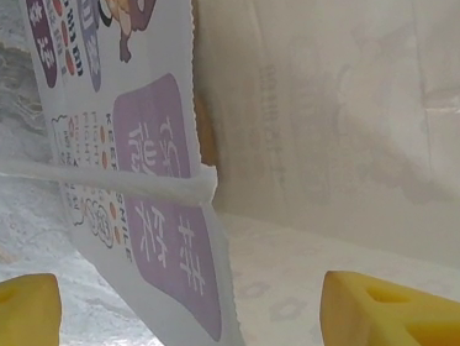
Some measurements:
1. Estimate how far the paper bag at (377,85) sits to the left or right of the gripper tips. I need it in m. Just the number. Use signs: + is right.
0.084
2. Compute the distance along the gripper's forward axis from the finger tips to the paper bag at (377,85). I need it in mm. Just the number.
132
